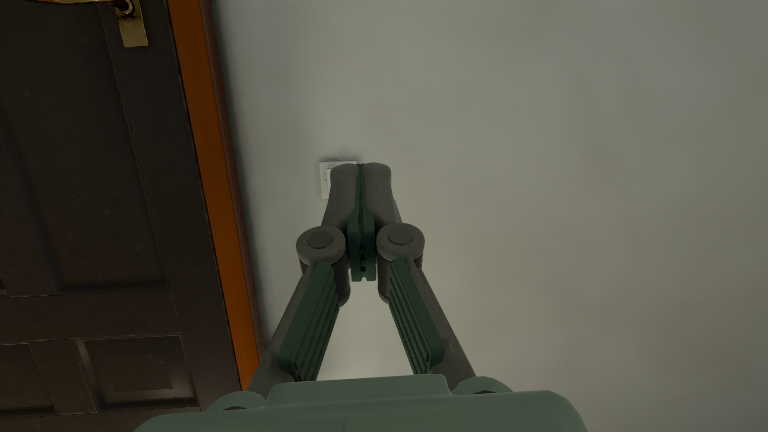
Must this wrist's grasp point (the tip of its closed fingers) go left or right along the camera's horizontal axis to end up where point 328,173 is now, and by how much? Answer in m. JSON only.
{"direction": "left", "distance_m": 0.116}

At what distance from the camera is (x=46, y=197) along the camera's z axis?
64.9cm

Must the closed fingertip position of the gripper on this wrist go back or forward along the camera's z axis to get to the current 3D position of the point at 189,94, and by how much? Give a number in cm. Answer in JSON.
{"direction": "forward", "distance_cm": 45.4}

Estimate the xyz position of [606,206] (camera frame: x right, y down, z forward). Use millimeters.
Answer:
(554, -24, 830)

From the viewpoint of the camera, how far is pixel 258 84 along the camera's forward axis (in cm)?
70.3

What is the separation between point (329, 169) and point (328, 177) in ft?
0.064

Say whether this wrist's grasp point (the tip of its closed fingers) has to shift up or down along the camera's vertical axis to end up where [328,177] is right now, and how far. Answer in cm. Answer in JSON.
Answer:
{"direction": "up", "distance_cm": 8.3}

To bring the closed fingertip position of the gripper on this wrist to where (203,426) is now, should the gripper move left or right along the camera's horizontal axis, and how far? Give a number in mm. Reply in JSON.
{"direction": "left", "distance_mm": 18}

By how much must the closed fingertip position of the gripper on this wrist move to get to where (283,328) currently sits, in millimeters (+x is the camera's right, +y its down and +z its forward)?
(-15, 31, -57)

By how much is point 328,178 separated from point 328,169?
0.022 metres

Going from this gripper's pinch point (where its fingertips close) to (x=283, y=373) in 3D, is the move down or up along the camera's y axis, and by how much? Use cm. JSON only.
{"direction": "down", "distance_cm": 4.0}

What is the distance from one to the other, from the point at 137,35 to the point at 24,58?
204mm

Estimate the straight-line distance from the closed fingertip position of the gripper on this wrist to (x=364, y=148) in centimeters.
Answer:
63.7

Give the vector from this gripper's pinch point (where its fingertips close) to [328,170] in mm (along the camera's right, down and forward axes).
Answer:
(-115, -98, 610)

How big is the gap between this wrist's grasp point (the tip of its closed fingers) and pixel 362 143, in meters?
0.636

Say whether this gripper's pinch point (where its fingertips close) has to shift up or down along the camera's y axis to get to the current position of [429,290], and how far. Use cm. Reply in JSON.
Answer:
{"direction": "down", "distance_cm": 2.6}

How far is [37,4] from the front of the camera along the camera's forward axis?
1.812 feet

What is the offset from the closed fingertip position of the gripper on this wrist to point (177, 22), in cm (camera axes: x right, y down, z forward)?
(-33.6, -31.9, 42.0)

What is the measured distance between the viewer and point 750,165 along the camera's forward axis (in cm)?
81.9

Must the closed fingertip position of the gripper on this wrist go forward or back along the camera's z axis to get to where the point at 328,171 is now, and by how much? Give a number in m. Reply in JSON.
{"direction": "forward", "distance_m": 0.611}
